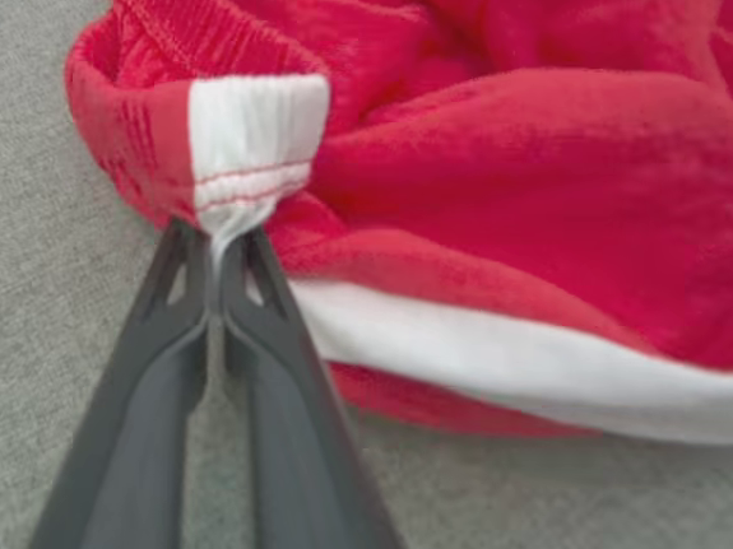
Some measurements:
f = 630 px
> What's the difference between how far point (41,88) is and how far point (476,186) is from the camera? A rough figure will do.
1 inch.
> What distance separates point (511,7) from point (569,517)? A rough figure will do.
My estimate is 4 inches.
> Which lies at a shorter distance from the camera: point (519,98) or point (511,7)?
Point (519,98), by the look of it.
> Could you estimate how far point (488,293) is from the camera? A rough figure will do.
Close to 4 inches.
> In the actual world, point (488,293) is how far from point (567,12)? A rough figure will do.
Around 3 inches, point to point.
